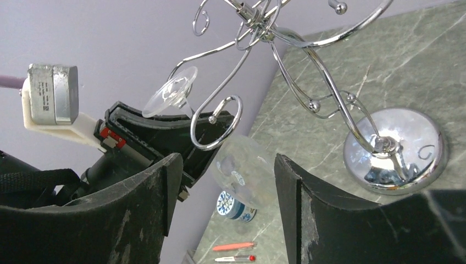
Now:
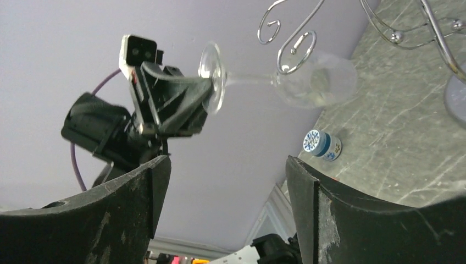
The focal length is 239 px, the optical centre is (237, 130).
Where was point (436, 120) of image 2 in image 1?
[338, 178]
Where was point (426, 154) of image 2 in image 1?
hidden
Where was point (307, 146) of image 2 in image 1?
[221, 208]
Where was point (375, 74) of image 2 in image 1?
[281, 131]
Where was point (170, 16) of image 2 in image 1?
[49, 54]
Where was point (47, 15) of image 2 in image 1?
out of view
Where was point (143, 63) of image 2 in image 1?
moved
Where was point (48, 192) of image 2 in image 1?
out of view
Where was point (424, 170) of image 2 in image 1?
hidden
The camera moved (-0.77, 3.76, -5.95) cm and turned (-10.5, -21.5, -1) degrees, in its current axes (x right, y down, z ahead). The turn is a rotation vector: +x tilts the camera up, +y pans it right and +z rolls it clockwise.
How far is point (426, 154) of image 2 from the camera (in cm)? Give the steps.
In image 1: hidden, so can't triangulate
Depth by eye ~ 40.1 cm
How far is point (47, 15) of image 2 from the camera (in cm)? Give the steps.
In image 1: out of view, so can't triangulate
Depth by eye ~ 52.1 cm
